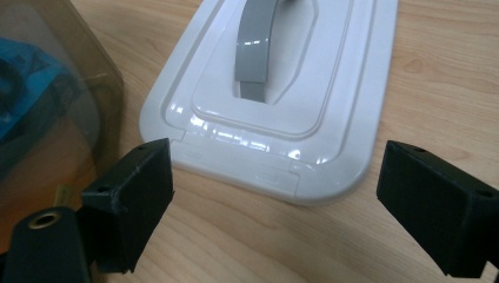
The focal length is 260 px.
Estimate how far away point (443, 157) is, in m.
0.159
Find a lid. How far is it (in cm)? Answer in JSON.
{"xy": [306, 100], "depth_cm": 18.1}
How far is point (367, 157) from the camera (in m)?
0.157
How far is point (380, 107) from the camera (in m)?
0.170
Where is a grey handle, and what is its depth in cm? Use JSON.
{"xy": [257, 40], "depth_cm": 17.0}
